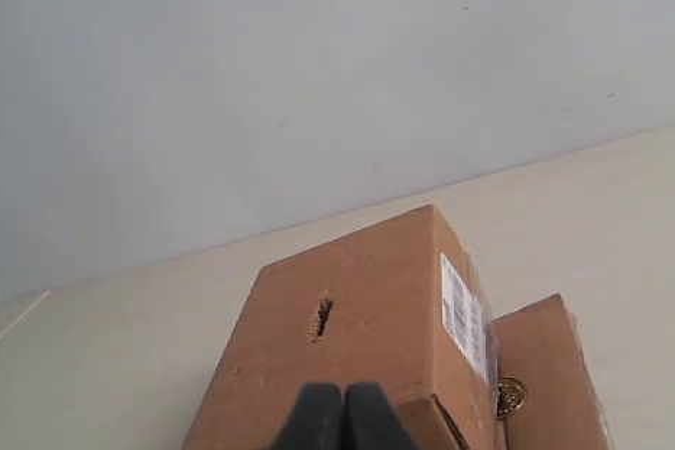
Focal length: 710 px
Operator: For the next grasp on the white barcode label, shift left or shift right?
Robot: right
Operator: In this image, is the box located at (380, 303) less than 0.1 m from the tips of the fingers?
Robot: no
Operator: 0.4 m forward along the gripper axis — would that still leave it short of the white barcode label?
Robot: no
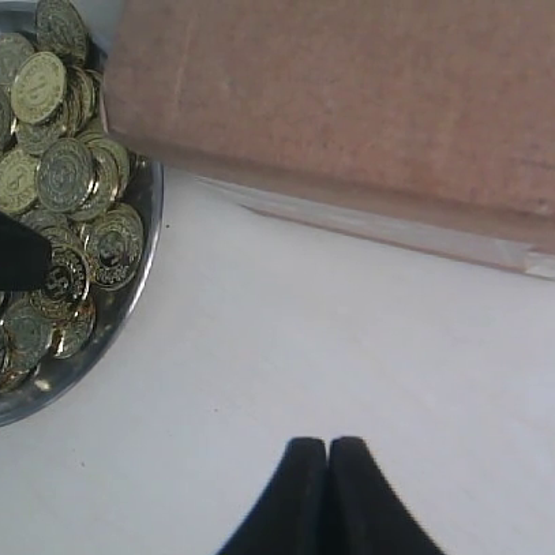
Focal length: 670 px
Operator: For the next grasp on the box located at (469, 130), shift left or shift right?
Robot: right
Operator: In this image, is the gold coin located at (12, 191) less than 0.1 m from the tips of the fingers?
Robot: no
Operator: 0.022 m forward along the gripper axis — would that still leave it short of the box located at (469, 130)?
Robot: yes
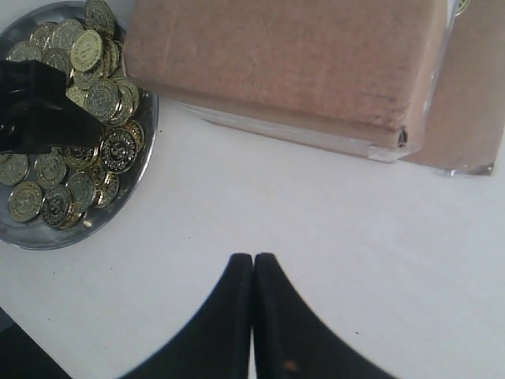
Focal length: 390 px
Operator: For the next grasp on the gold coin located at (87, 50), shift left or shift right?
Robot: left
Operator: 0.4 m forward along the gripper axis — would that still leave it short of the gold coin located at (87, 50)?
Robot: no
